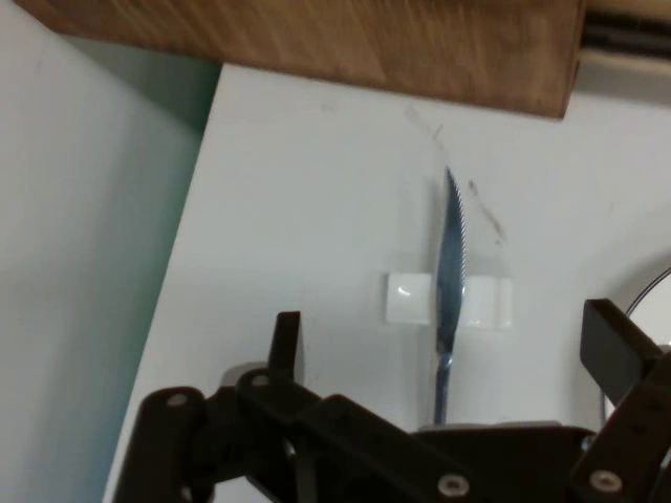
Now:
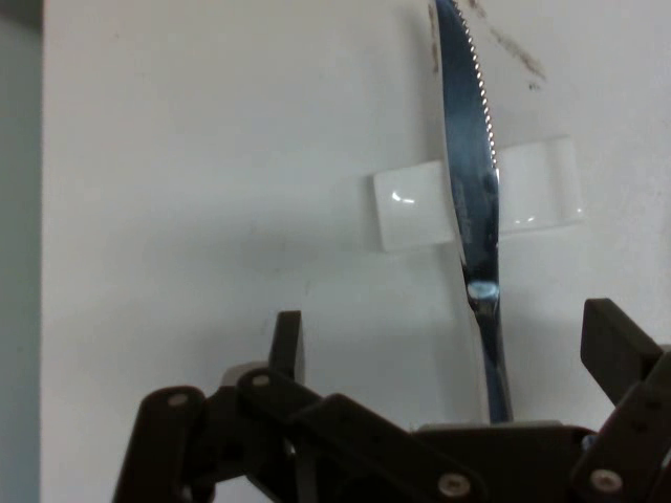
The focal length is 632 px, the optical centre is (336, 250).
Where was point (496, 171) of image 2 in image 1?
[463, 287]
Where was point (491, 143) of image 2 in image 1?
[463, 270]
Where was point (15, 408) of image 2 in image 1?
[86, 389]
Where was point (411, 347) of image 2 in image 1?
[389, 388]
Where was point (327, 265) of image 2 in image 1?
[348, 324]
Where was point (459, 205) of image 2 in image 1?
[437, 303]
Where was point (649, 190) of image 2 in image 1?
[554, 321]
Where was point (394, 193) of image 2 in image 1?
[400, 287]
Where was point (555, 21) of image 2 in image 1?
[518, 207]
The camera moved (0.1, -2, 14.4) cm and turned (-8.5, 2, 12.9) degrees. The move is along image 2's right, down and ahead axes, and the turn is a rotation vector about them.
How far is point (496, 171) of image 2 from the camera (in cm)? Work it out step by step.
Same point in image 1: (463, 287)
Lens distortion: small
Without the rotation = (463, 287) rotated by (8.5, -2, -12.9) degrees = (435, 167)
Parallax in x = 435 − 496 = -61 px
Pixels from centre = 435 − 336 = 99 px
Depth = (focal length × move right − pixels from centre × move ahead) ÷ parallax = (632 × 0.1 − 99 × 14.4) ÷ (-61) = (63.2 − 1425.6) ÷ (-61) = -1362.4 ÷ (-61) = 22.3 cm
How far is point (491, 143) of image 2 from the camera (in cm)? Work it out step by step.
Same point in image 1: (463, 270)
Lens distortion: small
Without the rotation = (463, 270) rotated by (8.5, -2, -12.9) degrees = (432, 150)
Parallax in x = 432 − 491 = -59 px
Pixels from centre = 432 − 336 = 96 px
Depth = (focal length × move right − pixels from centre × move ahead) ÷ parallax = (632 × 0.1 − 96 × 14.4) ÷ (-59) = (63.2 − 1382.4) ÷ (-59) = -1319.2 ÷ (-59) = 22.4 cm
